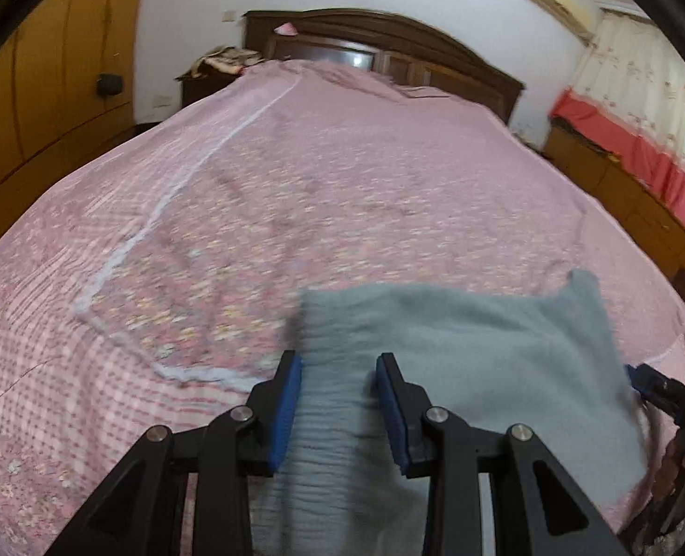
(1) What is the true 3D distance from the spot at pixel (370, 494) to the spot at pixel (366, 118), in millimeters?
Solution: 748 mm
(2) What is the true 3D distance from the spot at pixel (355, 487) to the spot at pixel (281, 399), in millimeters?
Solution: 52 mm
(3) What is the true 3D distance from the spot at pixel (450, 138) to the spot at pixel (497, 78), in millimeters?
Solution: 1732 mm
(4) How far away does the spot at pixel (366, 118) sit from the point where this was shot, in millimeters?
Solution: 649 mm
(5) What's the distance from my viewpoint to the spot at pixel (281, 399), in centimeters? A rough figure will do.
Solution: 8 cm
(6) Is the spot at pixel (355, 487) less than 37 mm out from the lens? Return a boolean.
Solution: False
